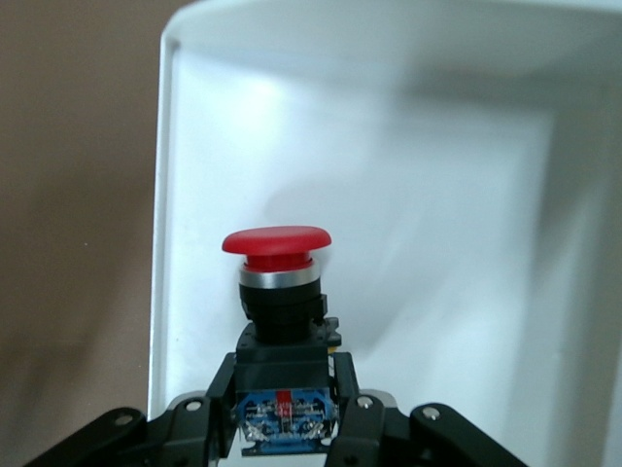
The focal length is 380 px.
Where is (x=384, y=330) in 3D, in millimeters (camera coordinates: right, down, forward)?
(36, 48, 190)

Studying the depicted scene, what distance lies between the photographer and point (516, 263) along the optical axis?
0.187 meters

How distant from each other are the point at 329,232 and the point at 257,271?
0.056 m

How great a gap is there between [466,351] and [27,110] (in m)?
0.366

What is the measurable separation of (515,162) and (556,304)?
76mm

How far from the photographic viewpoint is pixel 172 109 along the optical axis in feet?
0.513

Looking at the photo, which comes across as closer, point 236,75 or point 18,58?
point 236,75

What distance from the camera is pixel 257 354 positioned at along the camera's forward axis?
13.1 centimetres

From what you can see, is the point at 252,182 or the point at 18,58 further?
the point at 18,58

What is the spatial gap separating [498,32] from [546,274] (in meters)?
0.117

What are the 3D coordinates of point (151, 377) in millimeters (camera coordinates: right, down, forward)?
(-75, 66, 172)

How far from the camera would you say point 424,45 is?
0.514ft

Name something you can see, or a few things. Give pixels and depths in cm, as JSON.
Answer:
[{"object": "red button", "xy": [277, 255], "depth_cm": 13.4}]

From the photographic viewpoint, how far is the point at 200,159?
0.164 meters

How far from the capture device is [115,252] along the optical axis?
1.050ft

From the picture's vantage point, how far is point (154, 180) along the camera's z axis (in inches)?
12.28

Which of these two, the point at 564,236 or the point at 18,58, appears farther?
the point at 18,58

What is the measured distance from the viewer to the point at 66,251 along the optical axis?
1.046ft
